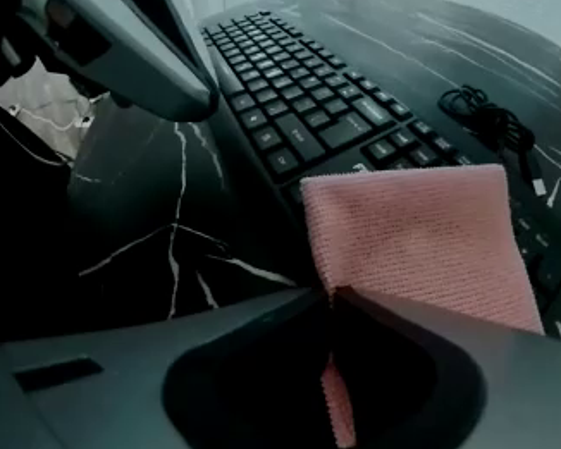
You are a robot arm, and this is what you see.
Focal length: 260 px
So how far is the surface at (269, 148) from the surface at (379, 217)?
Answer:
83 millimeters
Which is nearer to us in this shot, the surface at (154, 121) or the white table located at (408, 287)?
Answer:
I can't find the white table in this picture.
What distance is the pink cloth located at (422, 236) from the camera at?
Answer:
120 millimeters
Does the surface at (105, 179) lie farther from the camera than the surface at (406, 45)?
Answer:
no
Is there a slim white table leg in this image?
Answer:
no
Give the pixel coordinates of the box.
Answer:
The camera can't see the box from here.
